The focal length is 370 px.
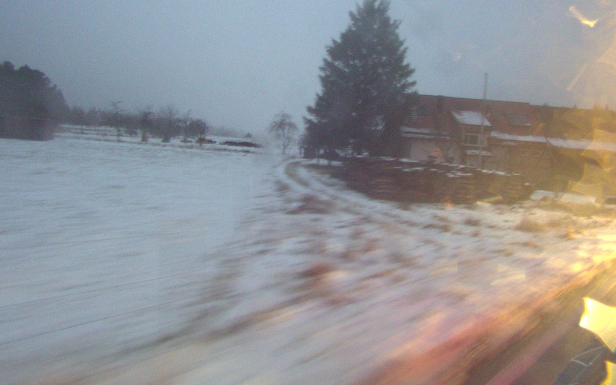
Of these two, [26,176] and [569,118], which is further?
[569,118]

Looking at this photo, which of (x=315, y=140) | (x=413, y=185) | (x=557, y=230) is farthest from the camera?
(x=315, y=140)

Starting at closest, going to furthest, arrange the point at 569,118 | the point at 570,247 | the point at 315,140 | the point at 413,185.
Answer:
the point at 570,247 < the point at 413,185 < the point at 315,140 < the point at 569,118

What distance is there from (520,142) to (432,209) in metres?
27.5

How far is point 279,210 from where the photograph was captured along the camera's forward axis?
11057 millimetres

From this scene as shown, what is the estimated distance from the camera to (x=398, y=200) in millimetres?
16668

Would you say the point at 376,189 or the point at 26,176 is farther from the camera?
the point at 376,189

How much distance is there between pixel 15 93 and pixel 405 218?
226 feet

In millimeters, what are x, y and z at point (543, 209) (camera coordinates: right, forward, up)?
(11602, 18994, -802)

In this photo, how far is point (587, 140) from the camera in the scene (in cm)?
3906

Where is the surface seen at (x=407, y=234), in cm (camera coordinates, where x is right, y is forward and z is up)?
(253, 973, -104)

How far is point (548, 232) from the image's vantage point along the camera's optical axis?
1094cm

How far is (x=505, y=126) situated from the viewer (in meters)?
39.3

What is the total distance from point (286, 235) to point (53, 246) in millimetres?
4575

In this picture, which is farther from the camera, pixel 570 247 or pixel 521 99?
pixel 521 99

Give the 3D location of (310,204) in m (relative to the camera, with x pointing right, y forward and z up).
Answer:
(0.06, 11.62, -0.37)

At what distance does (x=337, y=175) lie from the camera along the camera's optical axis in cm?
2598

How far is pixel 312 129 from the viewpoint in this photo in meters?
37.0

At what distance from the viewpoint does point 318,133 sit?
3957 cm

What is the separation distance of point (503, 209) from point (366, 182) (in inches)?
246

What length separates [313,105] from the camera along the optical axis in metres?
38.9

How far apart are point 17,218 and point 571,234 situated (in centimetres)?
1337

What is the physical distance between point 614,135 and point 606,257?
4234 centimetres
